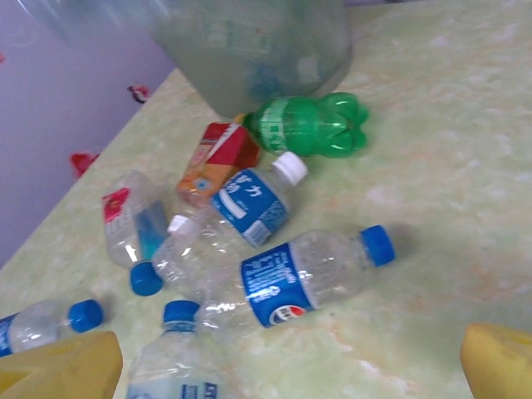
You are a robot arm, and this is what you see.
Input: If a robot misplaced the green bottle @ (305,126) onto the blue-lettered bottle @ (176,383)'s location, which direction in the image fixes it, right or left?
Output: Right
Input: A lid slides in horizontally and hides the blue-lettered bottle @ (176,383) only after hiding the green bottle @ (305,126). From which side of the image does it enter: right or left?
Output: Right
